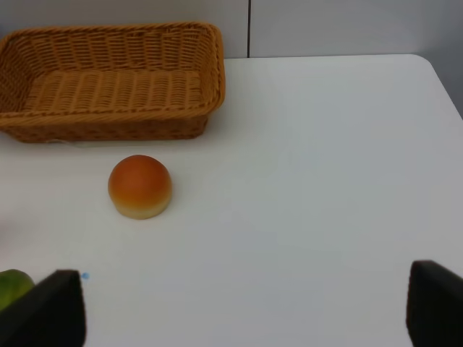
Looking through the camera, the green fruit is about 14.4 inches away.
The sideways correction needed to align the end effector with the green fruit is 7.1 inches to the left.
